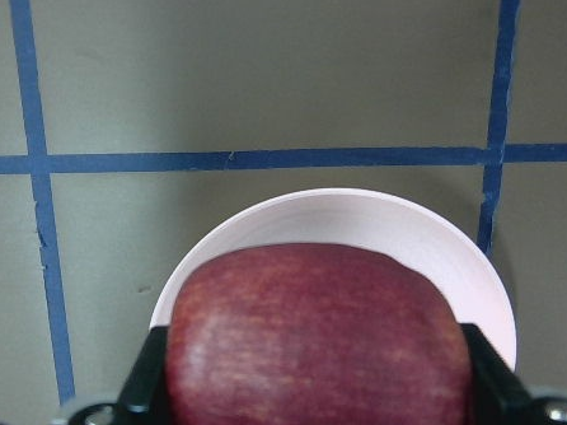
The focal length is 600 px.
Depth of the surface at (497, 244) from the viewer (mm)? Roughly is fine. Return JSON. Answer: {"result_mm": 331}
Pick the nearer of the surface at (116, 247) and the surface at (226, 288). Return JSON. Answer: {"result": "surface at (226, 288)"}
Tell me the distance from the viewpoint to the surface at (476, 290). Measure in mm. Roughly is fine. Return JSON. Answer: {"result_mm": 318}
